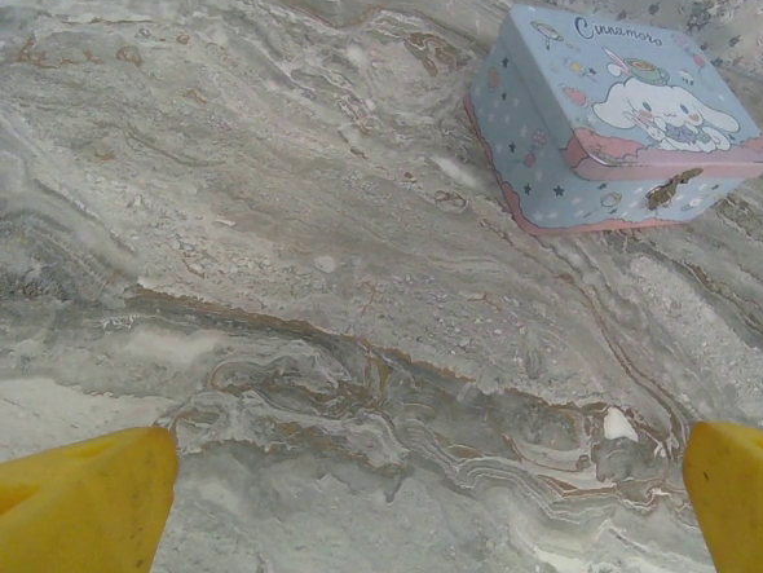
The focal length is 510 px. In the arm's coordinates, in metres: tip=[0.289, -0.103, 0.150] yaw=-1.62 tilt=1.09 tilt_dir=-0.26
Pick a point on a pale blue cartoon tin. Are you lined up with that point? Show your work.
Pale blue cartoon tin: at (609, 115)
Where the gripper would land if lowered straight down: (302, 535)
Gap right in the image ≈ 0.133 m
Gap up in the image ≈ 0.210 m
Image right, in the arm's axes = (cos(yaw), sin(yaw)) = (cos(-1.62), sin(-1.62)) = (-0.049, -0.999)
Image up, in the arm's axes = (-sin(yaw), cos(yaw)) = (0.999, -0.049)
Move = gap right * image right + gap up * image up = 0.133 * (-0.049, -0.999) + 0.210 * (0.999, -0.049) = (0.203, -0.143) m
Target = tip + move = (0.289, -0.103) + (0.203, -0.143) = (0.492, -0.246) m
Length of the move = sqrt(0.203^2 + (-0.143)^2) = 0.248 m
Lined up (within 0.02 m)? 0.248 >= 0.02, so no
